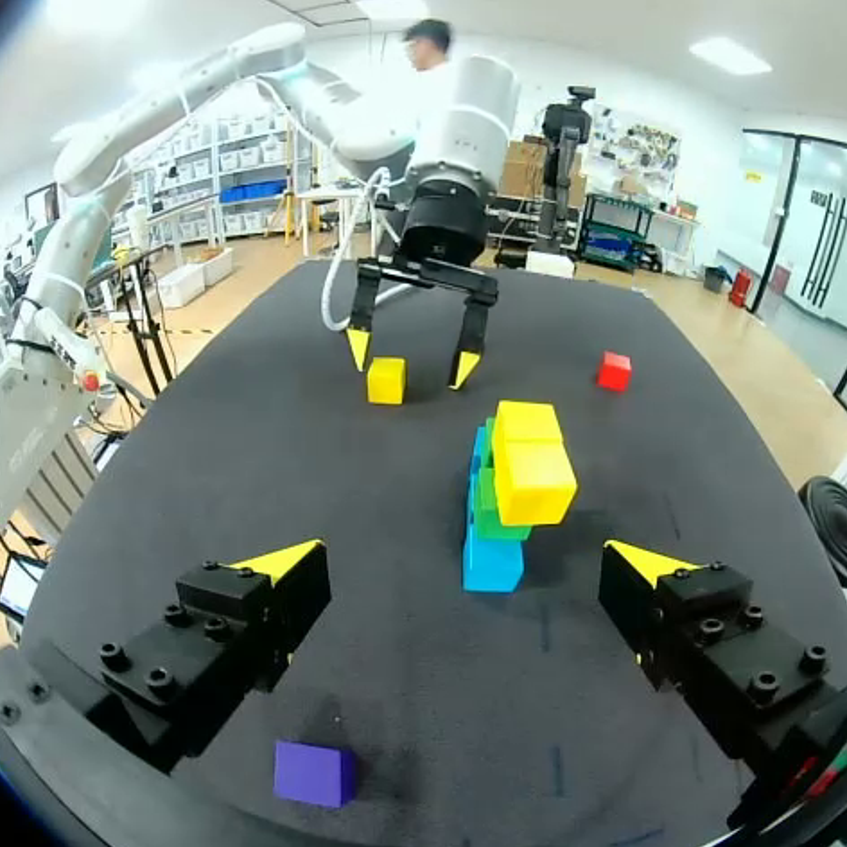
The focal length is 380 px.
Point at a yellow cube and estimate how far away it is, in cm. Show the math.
Location: (388, 372)
Opposite edges: (387, 358), (387, 402)
Apparent span = 402 - 358 = 44 px
Real span ≈ 4.0 cm
Distance from the camera = focal length · real span / apparent span = 380 · 4.0 / 44 = 34.5 cm
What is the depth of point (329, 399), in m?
0.329
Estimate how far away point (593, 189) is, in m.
3.626
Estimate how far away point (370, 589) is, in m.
0.198
